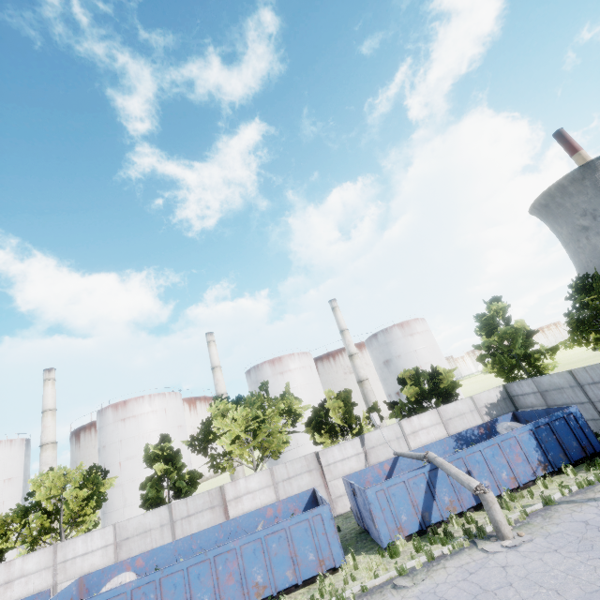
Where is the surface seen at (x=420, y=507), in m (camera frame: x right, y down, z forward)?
(5.09, 8.78, 12.68)

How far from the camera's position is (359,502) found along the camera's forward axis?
46.8 feet

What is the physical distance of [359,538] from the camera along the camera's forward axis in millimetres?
14133

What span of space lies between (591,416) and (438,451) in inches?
345

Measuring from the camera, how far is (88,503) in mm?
19469

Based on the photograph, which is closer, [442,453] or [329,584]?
[329,584]

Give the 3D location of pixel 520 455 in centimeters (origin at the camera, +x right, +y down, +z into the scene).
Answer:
(1023, 719, 1391)

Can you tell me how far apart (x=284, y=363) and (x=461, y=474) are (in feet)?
134

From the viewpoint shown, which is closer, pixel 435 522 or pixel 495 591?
pixel 495 591

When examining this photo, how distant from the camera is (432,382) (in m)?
25.9

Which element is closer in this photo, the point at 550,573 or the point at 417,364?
the point at 550,573

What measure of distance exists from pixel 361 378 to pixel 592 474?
132 ft

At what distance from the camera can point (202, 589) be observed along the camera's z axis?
11.1 m

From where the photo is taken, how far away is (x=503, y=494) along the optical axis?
1302 centimetres

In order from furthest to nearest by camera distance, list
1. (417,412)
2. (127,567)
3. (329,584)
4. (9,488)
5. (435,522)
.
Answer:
(9,488), (417,412), (127,567), (435,522), (329,584)

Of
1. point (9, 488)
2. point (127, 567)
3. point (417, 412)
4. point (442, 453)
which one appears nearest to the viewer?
point (127, 567)

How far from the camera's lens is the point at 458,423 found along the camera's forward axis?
2116 cm

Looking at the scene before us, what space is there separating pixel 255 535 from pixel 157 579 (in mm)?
3697

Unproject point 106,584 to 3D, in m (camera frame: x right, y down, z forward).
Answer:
(-8.19, 12.03, 12.69)

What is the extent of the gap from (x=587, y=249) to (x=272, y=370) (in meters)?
89.5

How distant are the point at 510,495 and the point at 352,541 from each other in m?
7.27

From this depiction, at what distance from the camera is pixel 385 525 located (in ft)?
40.3

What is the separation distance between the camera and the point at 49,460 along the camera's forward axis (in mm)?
42562
